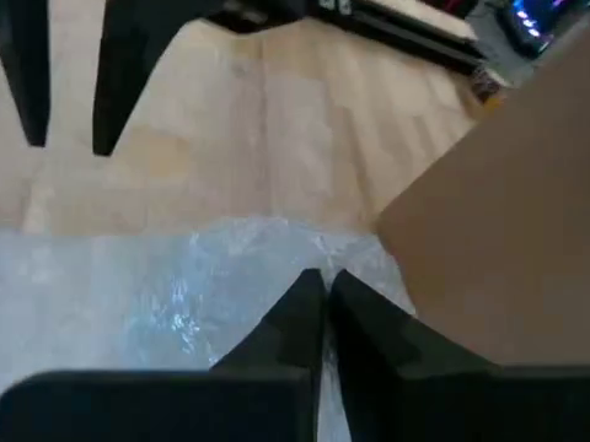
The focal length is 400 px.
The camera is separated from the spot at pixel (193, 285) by 264 millimeters.
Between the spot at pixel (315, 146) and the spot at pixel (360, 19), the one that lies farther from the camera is the spot at pixel (360, 19).
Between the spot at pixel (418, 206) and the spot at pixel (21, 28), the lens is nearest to the spot at pixel (21, 28).
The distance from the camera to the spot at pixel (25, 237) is 234 millimeters.
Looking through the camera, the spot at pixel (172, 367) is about 230 millimeters away.
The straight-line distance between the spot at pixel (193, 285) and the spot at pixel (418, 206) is 191 millimeters.
